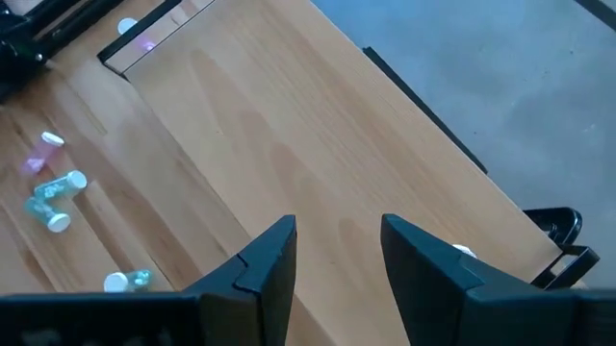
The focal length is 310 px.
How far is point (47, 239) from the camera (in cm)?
44.8
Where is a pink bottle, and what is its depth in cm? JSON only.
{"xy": [50, 142], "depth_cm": 46.4}
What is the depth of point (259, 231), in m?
0.28
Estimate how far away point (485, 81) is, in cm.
131.0
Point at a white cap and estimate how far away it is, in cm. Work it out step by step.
Location: (116, 280)
Edge pixels: (104, 282), (128, 282)
Size in pixels = 128 − 104 = 24 px
True size ≈ 2.9 cm
Depth = focal length × true size / size in pixels = 310 × 2.9 / 24 = 37.5 cm
